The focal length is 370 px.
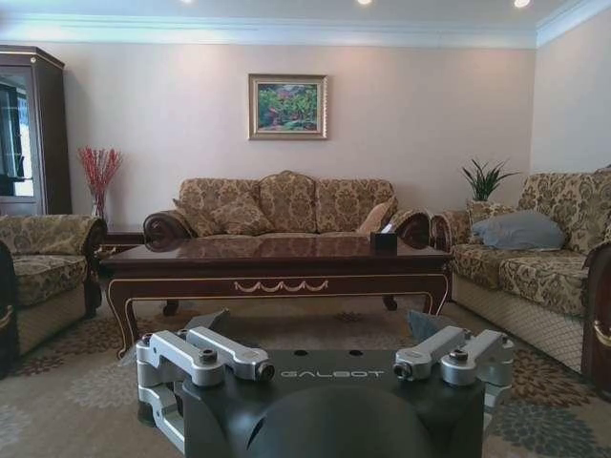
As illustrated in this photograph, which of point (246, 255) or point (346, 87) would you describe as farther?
point (346, 87)

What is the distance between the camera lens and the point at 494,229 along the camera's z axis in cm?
230.6

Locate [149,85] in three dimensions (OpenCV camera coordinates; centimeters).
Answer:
(-148.9, -144.1, 366.2)

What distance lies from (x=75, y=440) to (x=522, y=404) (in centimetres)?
160.1

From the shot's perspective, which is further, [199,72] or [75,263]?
[199,72]

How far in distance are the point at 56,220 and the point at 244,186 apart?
159.5cm

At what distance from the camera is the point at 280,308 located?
8.635 feet

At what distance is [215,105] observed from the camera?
371.5cm

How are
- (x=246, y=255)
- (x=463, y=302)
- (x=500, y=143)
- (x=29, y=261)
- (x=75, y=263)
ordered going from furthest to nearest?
(x=500, y=143)
(x=463, y=302)
(x=75, y=263)
(x=29, y=261)
(x=246, y=255)

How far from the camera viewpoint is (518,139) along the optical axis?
3.928 meters

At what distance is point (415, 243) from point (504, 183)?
90.47 inches

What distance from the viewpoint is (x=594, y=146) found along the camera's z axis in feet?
10.441

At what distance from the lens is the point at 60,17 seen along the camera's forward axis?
3537mm

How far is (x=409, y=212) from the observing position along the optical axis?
2.877 m

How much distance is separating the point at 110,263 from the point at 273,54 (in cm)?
288.2

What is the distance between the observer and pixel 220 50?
366.8cm

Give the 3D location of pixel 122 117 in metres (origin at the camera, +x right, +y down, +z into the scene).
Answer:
(-1.761, -1.126, 3.680)

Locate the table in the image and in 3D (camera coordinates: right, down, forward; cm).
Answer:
[276, 262], at (-11.5, 15.0, 178.0)
